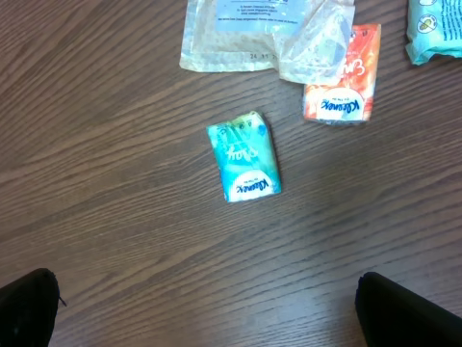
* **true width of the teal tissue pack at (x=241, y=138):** 48 mm.
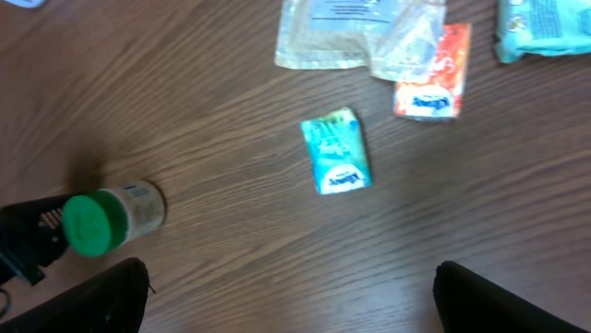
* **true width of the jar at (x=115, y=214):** 62 mm.
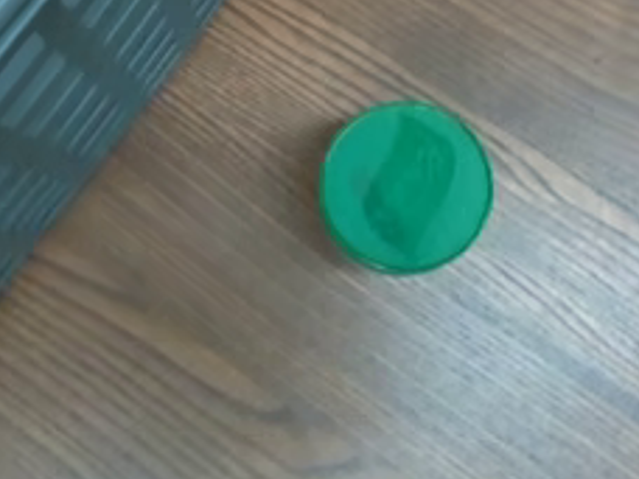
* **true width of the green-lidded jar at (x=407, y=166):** 64 mm.
